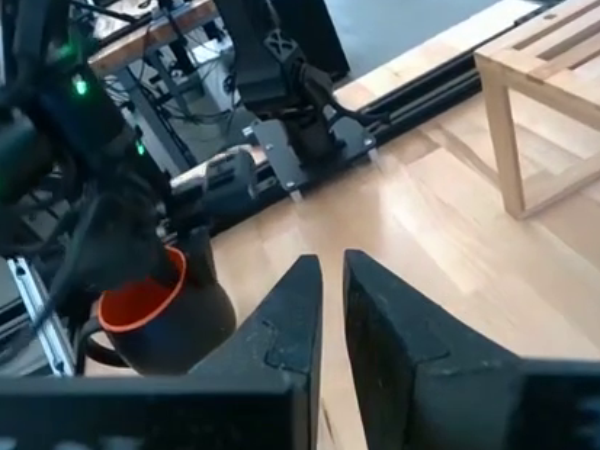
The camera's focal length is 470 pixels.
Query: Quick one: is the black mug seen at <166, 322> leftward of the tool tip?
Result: yep
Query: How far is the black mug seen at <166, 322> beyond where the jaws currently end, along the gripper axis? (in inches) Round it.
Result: 9 inches
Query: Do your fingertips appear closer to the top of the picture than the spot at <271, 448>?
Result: yep
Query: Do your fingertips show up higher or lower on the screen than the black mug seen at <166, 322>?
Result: higher
